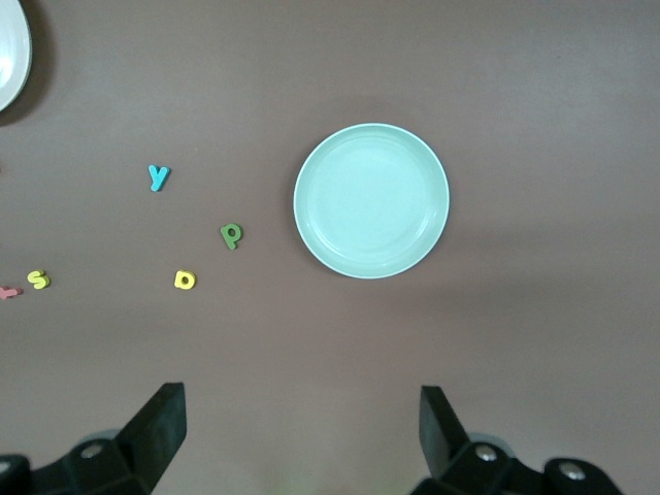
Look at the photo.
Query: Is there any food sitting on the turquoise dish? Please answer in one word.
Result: No
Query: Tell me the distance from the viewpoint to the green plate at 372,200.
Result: 21 in
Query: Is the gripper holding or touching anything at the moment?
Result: No, the gripper's fingers are open with nothing between them.
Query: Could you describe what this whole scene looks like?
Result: A plain grayish-brown surface is seen from above, with a round pale turquoise dish and a few small colorful letter-shaped pieces scattered to its left. Part of a white, rounded object shows in the upper left corner. Two black gripper fingers reach in from the bottom edge.
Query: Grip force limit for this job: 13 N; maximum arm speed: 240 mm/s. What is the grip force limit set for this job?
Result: The grip force limit is 13 N.
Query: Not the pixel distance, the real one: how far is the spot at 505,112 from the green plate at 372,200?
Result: 8 in
